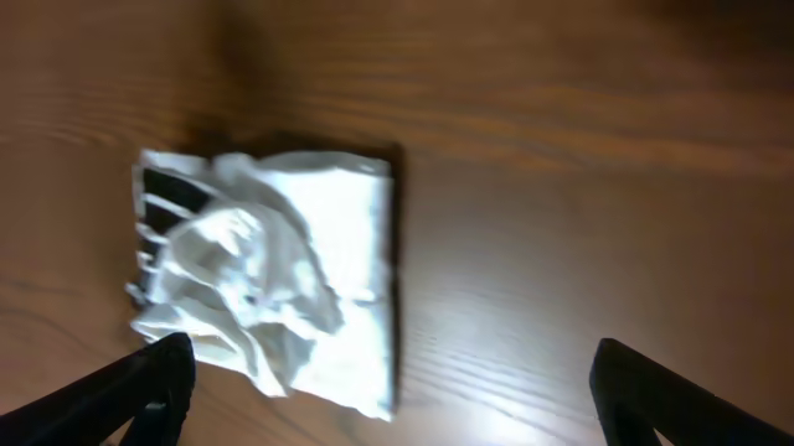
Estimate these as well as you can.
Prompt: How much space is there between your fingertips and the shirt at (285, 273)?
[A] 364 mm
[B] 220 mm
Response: [B] 220 mm

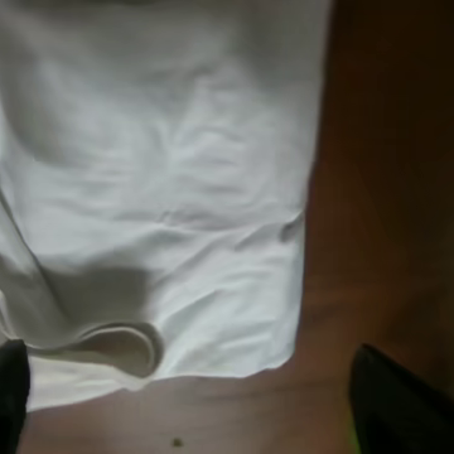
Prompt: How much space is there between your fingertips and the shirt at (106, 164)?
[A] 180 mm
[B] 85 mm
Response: [B] 85 mm

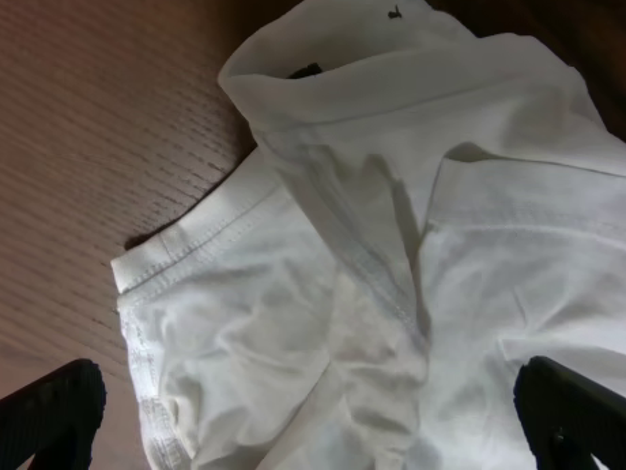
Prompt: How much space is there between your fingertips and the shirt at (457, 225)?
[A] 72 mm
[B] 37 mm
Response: [A] 72 mm

